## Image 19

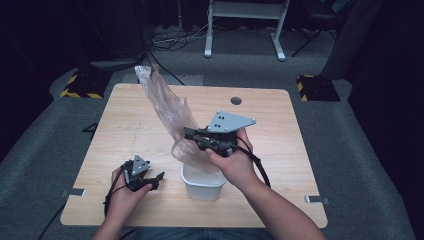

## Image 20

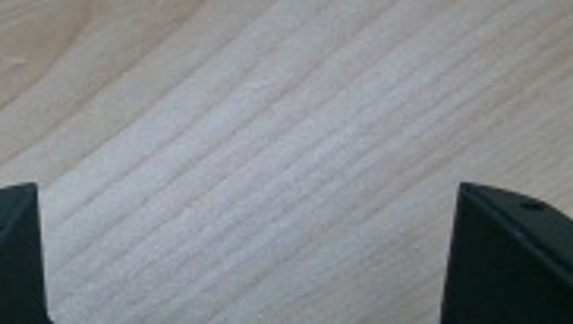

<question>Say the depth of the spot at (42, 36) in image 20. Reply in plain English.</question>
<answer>The z-distance from the camera to the spot at (42, 36) in image 20 is 0.151 metres.</answer>
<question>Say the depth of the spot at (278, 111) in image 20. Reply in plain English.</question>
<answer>The camera depth at the spot at (278, 111) in image 20 is 0.142 metres.</answer>
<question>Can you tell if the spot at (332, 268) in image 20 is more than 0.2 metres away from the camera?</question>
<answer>no</answer>
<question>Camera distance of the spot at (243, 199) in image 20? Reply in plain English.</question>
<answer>The estimated depth of the spot at (243, 199) in image 20 from the camera is 0.129 metres.</answer>
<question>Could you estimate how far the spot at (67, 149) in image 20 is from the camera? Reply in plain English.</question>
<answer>Seen from the camera, the spot at (67, 149) in image 20 lies at a depth of 0.133 metres.</answer>
